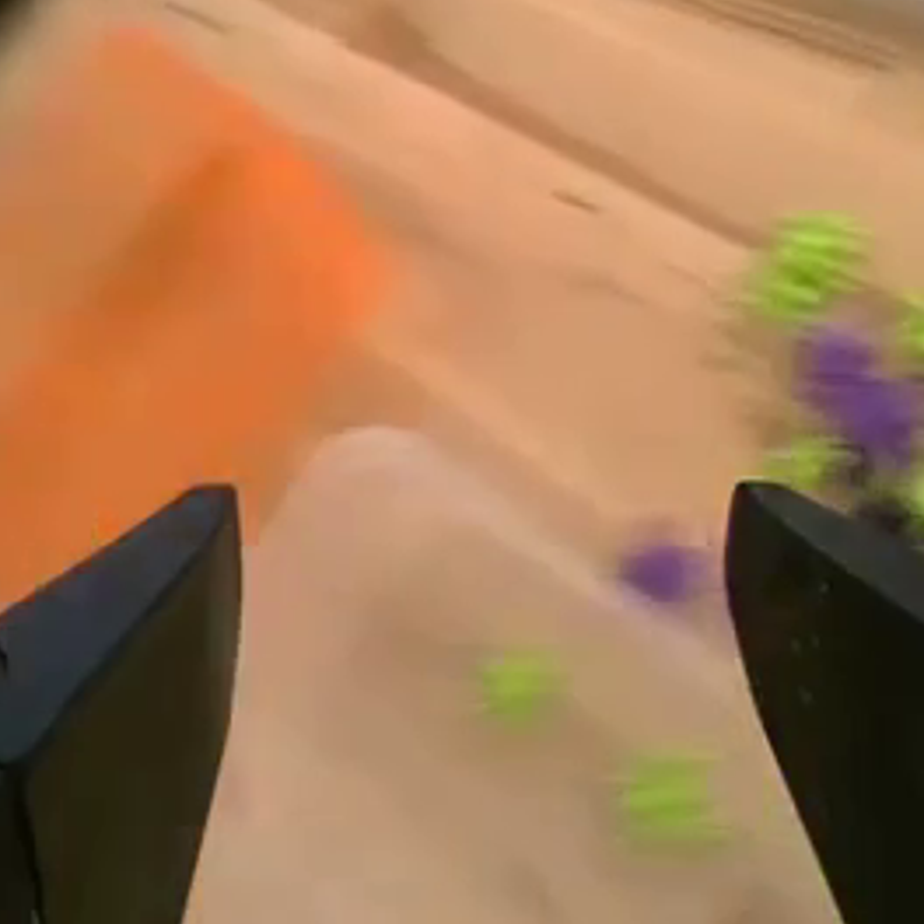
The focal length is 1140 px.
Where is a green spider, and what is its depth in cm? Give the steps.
Position in the image: (663, 785)
Endpoints: (620, 803), (711, 795)
Span in the image = √((711 − 620)² + (803 − 795)²) = 91 px
True span ≈ 2.3 cm
Distance = focal length × true span / span in the image = 1140 × 2.3 / 91 = 28.8 cm
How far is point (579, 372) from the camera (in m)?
0.347
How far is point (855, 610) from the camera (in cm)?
8.1
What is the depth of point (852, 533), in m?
0.093
